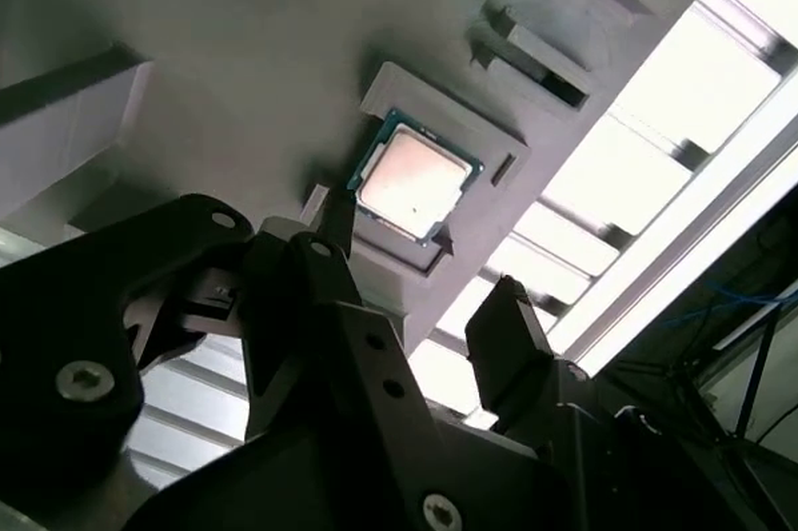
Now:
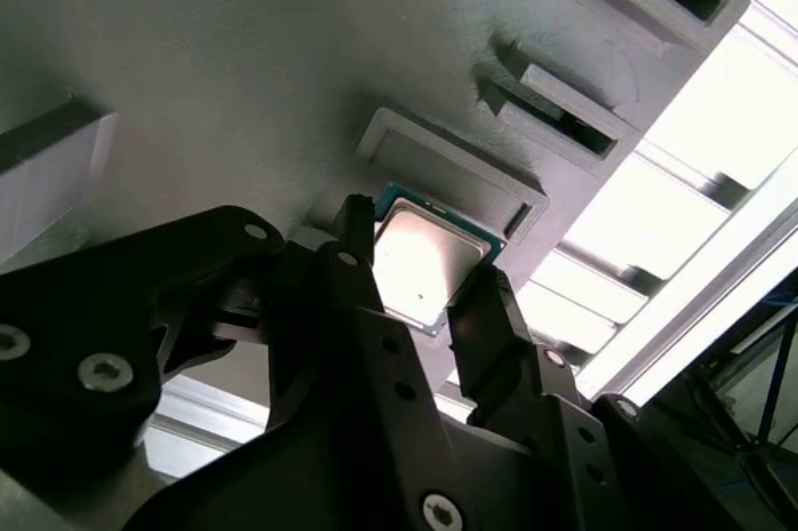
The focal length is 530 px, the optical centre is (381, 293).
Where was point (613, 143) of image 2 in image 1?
[586, 97]
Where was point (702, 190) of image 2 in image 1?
[670, 154]
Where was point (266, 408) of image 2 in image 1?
hidden
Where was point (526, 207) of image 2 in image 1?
[511, 157]
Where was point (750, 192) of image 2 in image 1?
[710, 156]
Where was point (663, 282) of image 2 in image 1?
[634, 237]
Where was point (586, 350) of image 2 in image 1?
[564, 301]
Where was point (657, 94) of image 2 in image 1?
[628, 60]
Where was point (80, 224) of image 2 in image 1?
[112, 164]
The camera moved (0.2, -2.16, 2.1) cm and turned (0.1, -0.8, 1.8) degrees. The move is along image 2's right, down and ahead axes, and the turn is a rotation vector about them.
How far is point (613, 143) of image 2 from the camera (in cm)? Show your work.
Match in image 1: (586, 97)
Lens distortion: small
Without the rotation = (586, 97) rotated by (-0.1, 0.8, -1.8) degrees = (588, 90)
Disparity in y = 90 − 143 = -53 px
Pixels from centre = 90 − 293 = -203 px
Depth = (focal length × move down − pixels from centre × move ahead) ÷ disparity = (530 × (-2.16) − (-203) × 2.1) ÷ (-53) = (-1144.8 − (-426.3)) ÷ (-53) = -718.5 ÷ (-53) = 13.6 cm
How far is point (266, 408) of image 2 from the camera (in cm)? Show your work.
Match in image 1: hidden, so can't triangulate
Estimated depth ≈ 23.3 cm
